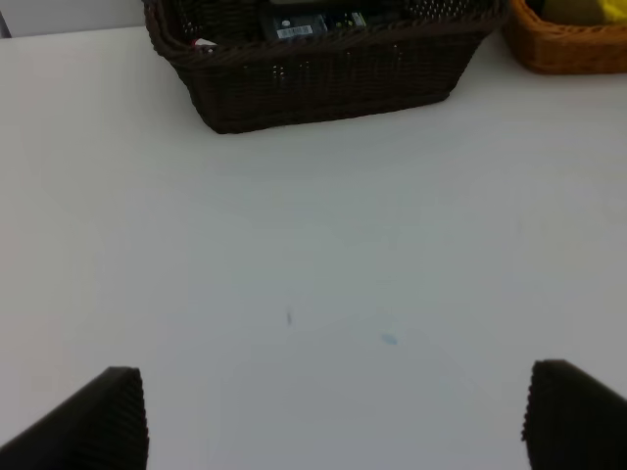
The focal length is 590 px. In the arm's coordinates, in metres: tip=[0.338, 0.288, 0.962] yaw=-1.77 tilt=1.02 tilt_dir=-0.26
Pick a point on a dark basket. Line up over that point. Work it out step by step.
Dark basket: pixel (323, 77)
Spot straight below the gripper: below the picture
Error right in the picture ≈ 0.024 m
Error up in the picture ≈ 0.355 m
Picture right, in the arm's axes = (cos(yaw), sin(yaw)) = (cos(-1.77), sin(-1.77)) = (-0.198, -0.980)
Picture up, in the arm's axes = (-sin(yaw), cos(yaw)) = (0.980, -0.198)
Move = error right * picture right + error up * picture up = 0.024 * (-0.198, -0.980) + 0.355 * (0.980, -0.198) = (0.343, -0.094) m
Goal = tip + move = (0.338, 0.288) + (0.343, -0.094) = (0.681, 0.194) m
Length of the move = sqrt(0.343^2 + (-0.094)^2) = 0.356 m
Lined up already (within 0.02 m)? 0.356 >= 0.02, so no
